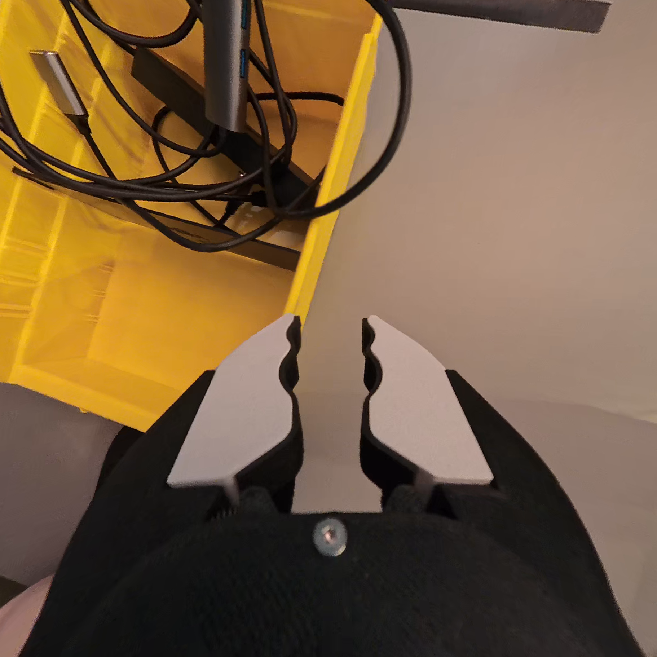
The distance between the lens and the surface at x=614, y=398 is 8.6 in.
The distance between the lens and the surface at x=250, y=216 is 10.0 in.
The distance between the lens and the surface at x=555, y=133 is 9.0 in.
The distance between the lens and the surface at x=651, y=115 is 8.7 in.
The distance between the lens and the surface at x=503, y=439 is 2.8 in.
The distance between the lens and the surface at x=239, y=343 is 10.0 in.
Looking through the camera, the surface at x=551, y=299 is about 8.9 in away.
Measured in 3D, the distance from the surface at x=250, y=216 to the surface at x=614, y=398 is 12.8 in.
